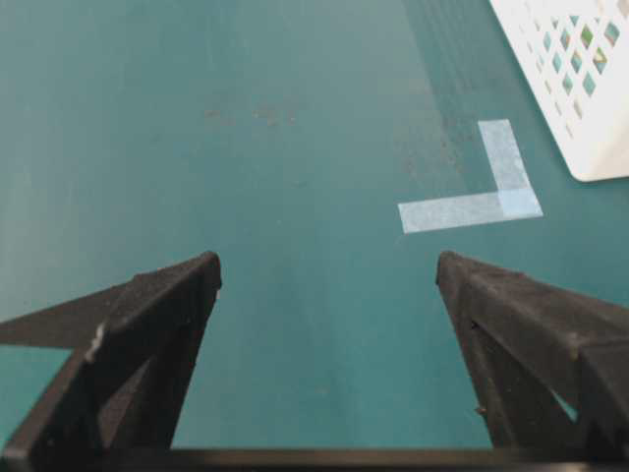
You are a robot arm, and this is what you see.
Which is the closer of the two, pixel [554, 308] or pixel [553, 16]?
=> pixel [554, 308]
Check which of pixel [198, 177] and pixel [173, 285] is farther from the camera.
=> pixel [198, 177]
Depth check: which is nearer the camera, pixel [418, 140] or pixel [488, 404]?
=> pixel [488, 404]
